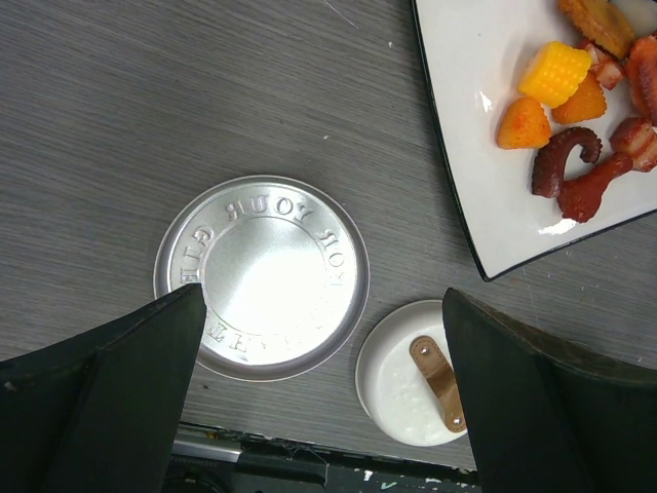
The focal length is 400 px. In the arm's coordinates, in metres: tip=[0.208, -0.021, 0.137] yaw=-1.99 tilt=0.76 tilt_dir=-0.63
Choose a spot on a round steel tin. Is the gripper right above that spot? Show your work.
Round steel tin: at (274, 252)
Spot straight below the gripper: (287, 247)
Offset right in the picture ≈ -0.009 m
Offset up in the picture ≈ -0.003 m
Picture right, in the arm's axes = (cos(yaw), sin(yaw)) = (cos(-1.99), sin(-1.99)) = (-0.407, -0.913)
Picture up, in the arm's axes = (-sin(yaw), cos(yaw)) = (0.913, -0.407)
Move = offset right · picture right + offset up · picture up = -0.009 · (-0.407, -0.913) + (-0.003) · (0.913, -0.407) = (0.001, 0.009) m
New position = tip + move = (0.208, -0.021) + (0.001, 0.009) = (0.209, -0.012) m
Distance to move = √(0.001² + 0.009²) = 0.009 m
Lined up (within 0.02 m)? 0.009 < 0.02, so yes
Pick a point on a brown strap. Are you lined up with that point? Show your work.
Brown strap: at (427, 354)
Spot straight below the gripper: (287, 247)
Offset right in the picture ≈ 0.093 m
Offset up in the picture ≈ -0.071 m
Picture right, in the arm's axes = (cos(yaw), sin(yaw)) = (cos(-1.99), sin(-1.99)) = (-0.407, -0.913)
Picture up, in the arm's axes = (-sin(yaw), cos(yaw)) = (0.913, -0.407)
Move = offset right · picture right + offset up · picture up = 0.093 · (-0.407, -0.913) + (-0.071) · (0.913, -0.407) = (-0.103, -0.056) m
New position = tip + move = (0.208, -0.021) + (-0.103, -0.056) = (0.105, -0.077) m
Distance to move = √((-0.103)² + (-0.056)²) = 0.117 m
Lined up (within 0.02 m)? 0.117 ≥ 0.02, so no
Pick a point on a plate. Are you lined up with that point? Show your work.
Plate: at (477, 43)
Spot straight below the gripper: (287, 247)
Offset right in the picture ≈ 0.120 m
Offset up in the picture ≈ 0.134 m
Picture right, in the arm's axes = (cos(yaw), sin(yaw)) = (cos(-1.99), sin(-1.99)) = (-0.407, -0.913)
Picture up, in the arm's axes = (-sin(yaw), cos(yaw)) = (0.913, -0.407)
Move = offset right · picture right + offset up · picture up = 0.120 · (-0.407, -0.913) + 0.134 · (0.913, -0.407) = (0.074, -0.164) m
New position = tip + move = (0.208, -0.021) + (0.074, -0.164) = (0.282, -0.185) m
Distance to move = √(0.074² + (-0.164)²) = 0.180 m
Lined up (within 0.02 m)? 0.180 ≥ 0.02, so no
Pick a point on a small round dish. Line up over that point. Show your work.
Small round dish: at (395, 395)
Spot straight below the gripper: (287, 247)
Offset right in the picture ≈ 0.072 m
Offset up in the picture ≈ -0.101 m
Picture right, in the arm's axes = (cos(yaw), sin(yaw)) = (cos(-1.99), sin(-1.99)) = (-0.407, -0.913)
Picture up, in the arm's axes = (-sin(yaw), cos(yaw)) = (0.913, -0.407)
Move = offset right · picture right + offset up · picture up = 0.072 · (-0.407, -0.913) + (-0.101) · (0.913, -0.407) = (-0.122, -0.025) m
New position = tip + move = (0.208, -0.021) + (-0.122, -0.025) = (0.086, -0.046) m
Distance to move = √((-0.122)² + (-0.025)²) = 0.125 m
Lined up to begin with (within 0.02 m)? 0.125 ≥ 0.02, so no
